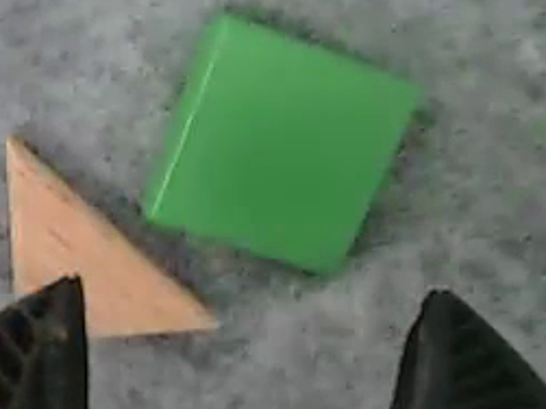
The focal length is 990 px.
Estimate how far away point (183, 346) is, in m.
0.178
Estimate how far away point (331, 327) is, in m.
0.180
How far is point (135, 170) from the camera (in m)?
0.167
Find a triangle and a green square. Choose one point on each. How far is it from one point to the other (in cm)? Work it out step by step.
Triangle: pixel (61, 236), depth ≈ 16.6 cm
Green square: pixel (288, 131), depth ≈ 15.8 cm
Difference in the image plane ≈ 4.1 cm
Depth difference = 16.6 − 15.8 = 0.8 cm
Total distance = √(difference in the image plane² + depth difference²) = √(4.1² + 0.8²) = 4.2 cm
